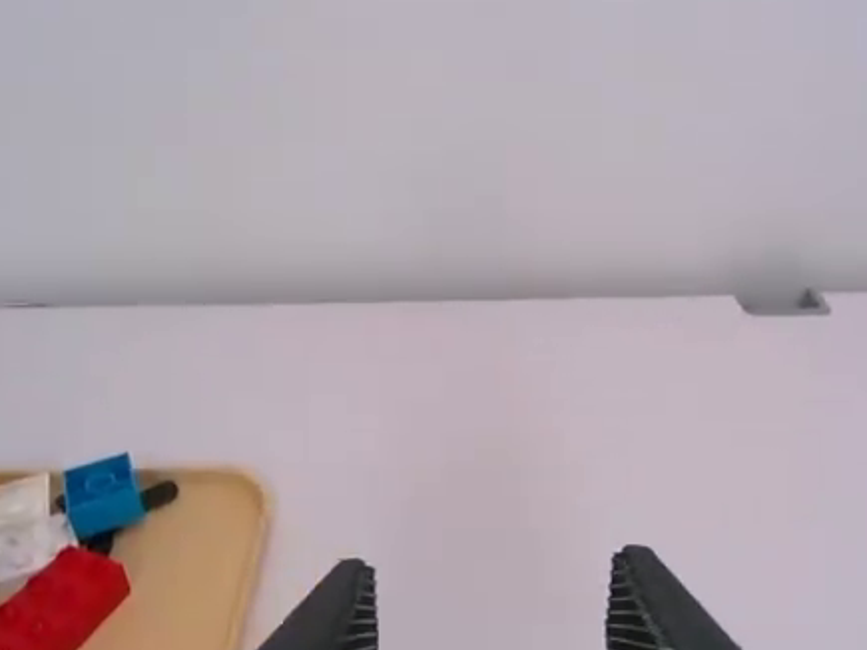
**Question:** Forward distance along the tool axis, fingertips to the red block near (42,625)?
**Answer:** 16.1cm from the fingertips.

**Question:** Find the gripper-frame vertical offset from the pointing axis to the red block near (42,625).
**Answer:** Move the gripper 18.5cm down.

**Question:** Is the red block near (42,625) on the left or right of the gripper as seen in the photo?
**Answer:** Left, I think.

